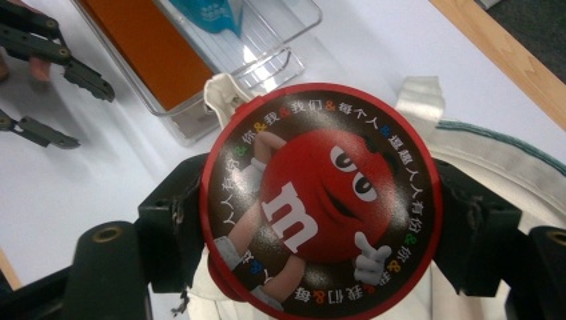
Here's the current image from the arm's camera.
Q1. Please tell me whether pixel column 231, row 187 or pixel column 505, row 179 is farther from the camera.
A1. Pixel column 505, row 179, it's more distant.

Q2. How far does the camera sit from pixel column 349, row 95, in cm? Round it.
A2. It's roughly 8 centimetres from the lens.

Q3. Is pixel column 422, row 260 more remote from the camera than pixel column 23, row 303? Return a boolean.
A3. true

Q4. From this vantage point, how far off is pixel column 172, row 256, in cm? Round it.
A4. 7 centimetres from the camera.

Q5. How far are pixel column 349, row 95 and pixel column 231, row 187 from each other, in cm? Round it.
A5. Straight line: 4 centimetres.

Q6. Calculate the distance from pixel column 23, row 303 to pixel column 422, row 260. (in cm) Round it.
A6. roughly 9 centimetres

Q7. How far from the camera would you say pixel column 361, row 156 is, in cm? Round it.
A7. It's roughly 8 centimetres from the lens.

